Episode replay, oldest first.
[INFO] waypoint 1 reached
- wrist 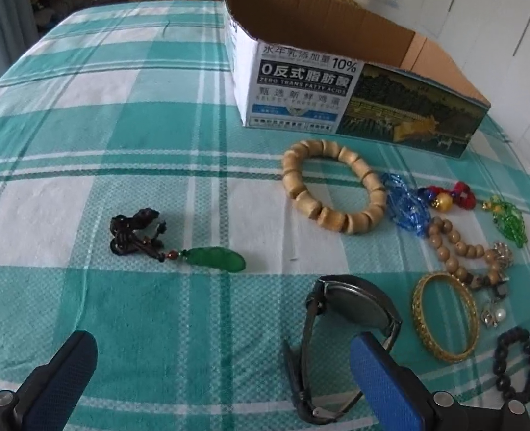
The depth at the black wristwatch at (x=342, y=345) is 0.153 m.
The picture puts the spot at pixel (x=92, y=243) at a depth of 0.157 m.
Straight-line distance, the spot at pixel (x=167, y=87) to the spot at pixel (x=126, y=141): 0.095 m.
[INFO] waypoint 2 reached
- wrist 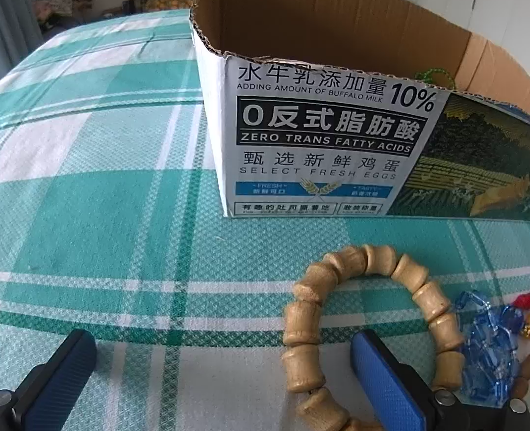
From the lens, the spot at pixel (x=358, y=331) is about 0.115 m away.
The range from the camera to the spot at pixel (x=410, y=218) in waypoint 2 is 0.160 m.
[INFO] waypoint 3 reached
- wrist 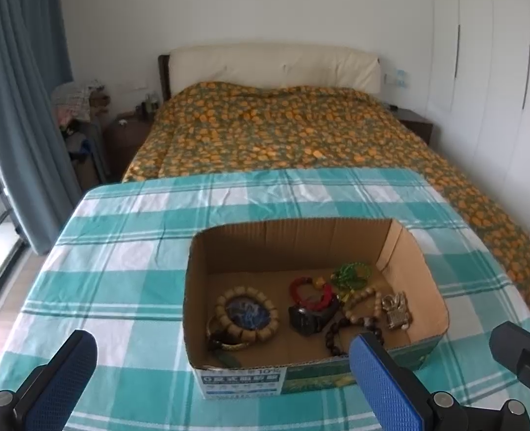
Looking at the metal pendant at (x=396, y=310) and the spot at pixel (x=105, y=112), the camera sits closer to the metal pendant at (x=396, y=310).
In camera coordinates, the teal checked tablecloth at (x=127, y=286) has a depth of 0.421 m.
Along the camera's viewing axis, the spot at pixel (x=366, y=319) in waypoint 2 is 0.119 m out.
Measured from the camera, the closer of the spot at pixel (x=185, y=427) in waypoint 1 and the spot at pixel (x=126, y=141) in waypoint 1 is the spot at pixel (x=185, y=427) in waypoint 1.
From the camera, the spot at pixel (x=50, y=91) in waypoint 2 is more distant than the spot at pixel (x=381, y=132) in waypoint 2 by 0.120 m.
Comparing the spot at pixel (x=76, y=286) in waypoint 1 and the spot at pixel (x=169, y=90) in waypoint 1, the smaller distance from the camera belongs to the spot at pixel (x=76, y=286) in waypoint 1.
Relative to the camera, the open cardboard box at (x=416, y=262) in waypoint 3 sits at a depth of 0.369 m.
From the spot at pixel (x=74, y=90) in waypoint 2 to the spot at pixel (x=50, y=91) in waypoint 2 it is 0.033 m.
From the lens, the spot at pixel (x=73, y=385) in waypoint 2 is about 0.073 m away.
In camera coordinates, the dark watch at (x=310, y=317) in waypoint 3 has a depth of 0.345 m.
